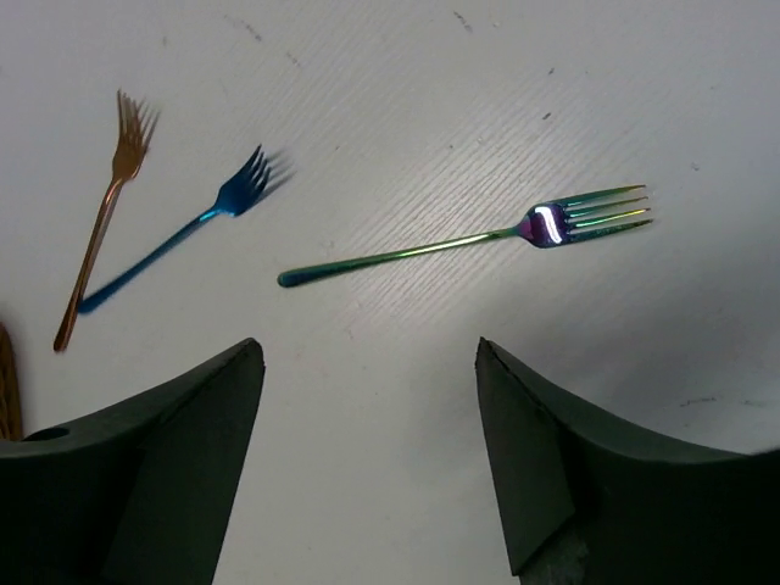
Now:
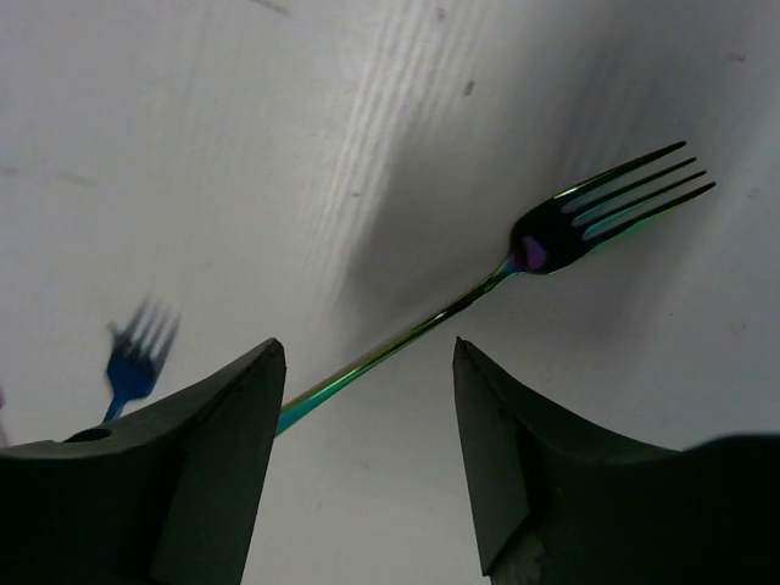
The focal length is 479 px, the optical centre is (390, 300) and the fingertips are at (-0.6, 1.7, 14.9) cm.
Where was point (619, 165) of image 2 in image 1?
[604, 189]
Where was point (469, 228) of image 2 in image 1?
[507, 197]
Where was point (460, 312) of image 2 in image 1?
[479, 245]
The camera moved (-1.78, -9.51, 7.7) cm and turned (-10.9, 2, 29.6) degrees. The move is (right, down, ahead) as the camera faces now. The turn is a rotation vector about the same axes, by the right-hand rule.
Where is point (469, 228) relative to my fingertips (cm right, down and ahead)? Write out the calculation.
In image 1: (507, 197)
Lens distortion: small
Corrected for the turn = (507, 197) rotated by (10.9, -2, -29.6) degrees = (404, 57)
Shift in y = 57 − 228 = -171 px
Pixels from centre = 57 − 300 = -243 px
Depth = (focal length × move down − pixels from centre × move ahead) / shift = (479 × (-9.51) − (-243) × 7.7) / (-171) = (-4555.29 − (-1871.1)) / (-171) = -2684.19 / (-171) = 15.7 cm
Right of the camera = (x − centre x) × depth / focal length = (469 − 390) × 15.7 / 479 = 2.6 cm
Down from the camera = (y − centre y) × depth / focal length = (228 − 300) × 15.7 / 479 = -2.4 cm
From the fingertips = (right, down, depth) − fingertips = (2.6, -2.4, 15.7) − (-0.6, 1.7, 14.9) = (3.2, -4.1, 0.8) cm
Between the fingers? no
